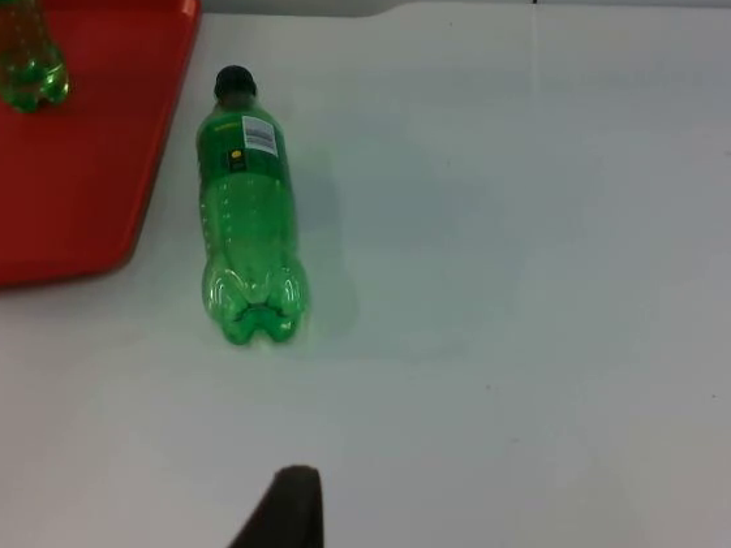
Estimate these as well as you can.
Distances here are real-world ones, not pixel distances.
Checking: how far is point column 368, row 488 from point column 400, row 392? Approx. 6.3 centimeters.
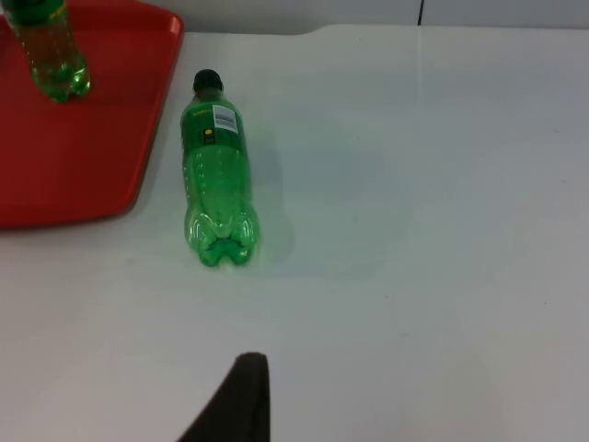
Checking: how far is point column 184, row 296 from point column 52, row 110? Approx. 30.2 centimeters.
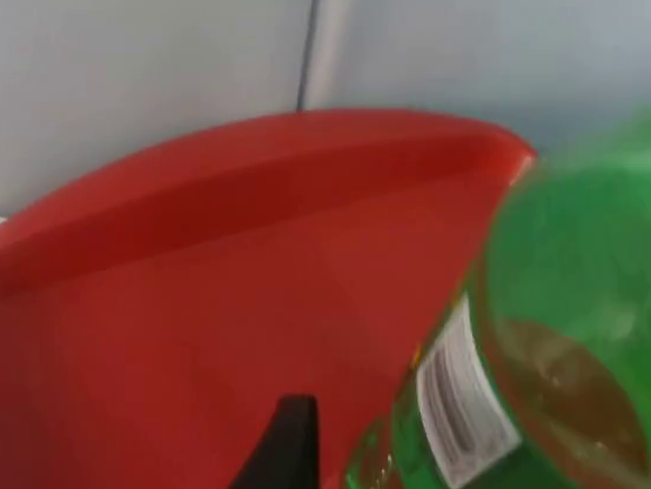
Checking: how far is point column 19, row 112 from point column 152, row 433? Approx. 11.7 centimeters.
